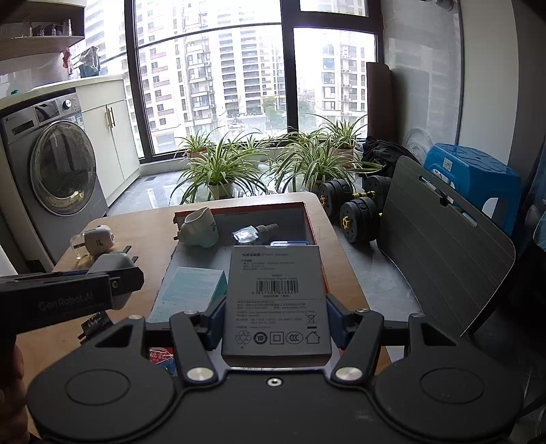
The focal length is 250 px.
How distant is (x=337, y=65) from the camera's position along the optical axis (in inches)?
60.67

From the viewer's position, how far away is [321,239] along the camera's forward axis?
40.8 cm

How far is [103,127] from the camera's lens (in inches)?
50.09

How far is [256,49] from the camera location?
1473 mm

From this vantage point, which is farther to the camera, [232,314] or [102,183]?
[102,183]

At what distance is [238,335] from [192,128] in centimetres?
202.0

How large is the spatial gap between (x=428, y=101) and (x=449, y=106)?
19.8cm

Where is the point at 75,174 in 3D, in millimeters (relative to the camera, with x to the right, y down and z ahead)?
(-1046, -339, 1000)

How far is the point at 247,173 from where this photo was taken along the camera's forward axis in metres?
1.301

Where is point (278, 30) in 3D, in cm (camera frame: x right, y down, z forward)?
(2.9, -151.7, 139.2)

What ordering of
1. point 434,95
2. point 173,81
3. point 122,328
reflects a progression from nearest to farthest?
point 122,328
point 434,95
point 173,81

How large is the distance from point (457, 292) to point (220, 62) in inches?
76.98

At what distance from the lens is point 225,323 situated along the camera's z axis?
0.386 feet

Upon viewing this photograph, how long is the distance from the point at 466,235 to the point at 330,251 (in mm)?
417

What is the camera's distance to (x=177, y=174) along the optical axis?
1827mm

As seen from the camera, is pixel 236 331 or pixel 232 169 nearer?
pixel 236 331

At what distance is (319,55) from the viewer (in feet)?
4.912

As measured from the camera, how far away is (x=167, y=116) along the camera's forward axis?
5.652 feet

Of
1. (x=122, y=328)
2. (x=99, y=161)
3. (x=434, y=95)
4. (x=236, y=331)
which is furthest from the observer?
(x=99, y=161)

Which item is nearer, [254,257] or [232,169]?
[254,257]

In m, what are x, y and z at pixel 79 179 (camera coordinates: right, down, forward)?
(-1.035, -0.318, 1.026)

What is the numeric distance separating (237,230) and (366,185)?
0.983m

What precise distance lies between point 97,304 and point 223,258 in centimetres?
28.0
